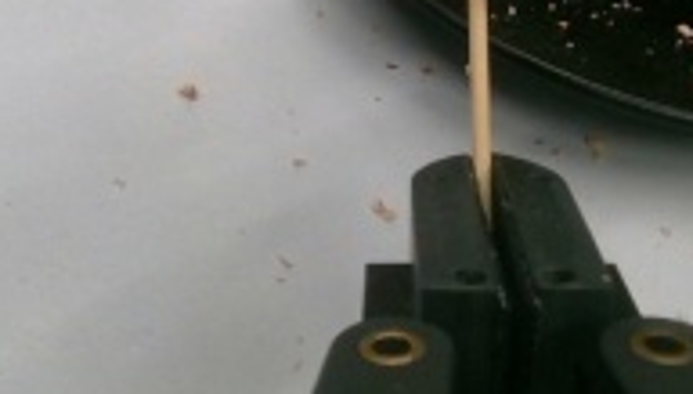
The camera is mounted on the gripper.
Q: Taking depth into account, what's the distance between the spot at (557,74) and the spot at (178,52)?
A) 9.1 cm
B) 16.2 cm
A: A
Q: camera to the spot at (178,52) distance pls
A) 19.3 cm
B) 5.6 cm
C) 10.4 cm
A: A
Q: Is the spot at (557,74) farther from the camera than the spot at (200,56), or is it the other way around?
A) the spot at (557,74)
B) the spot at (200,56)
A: B
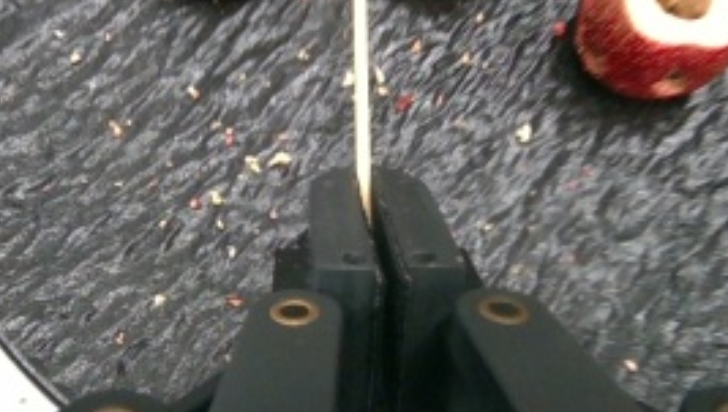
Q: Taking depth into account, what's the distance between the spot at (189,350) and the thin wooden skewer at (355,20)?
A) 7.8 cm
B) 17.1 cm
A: A
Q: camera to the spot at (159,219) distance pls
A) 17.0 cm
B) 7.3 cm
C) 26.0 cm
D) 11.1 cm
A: D
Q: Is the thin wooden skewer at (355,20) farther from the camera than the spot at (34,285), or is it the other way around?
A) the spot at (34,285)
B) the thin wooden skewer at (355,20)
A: B
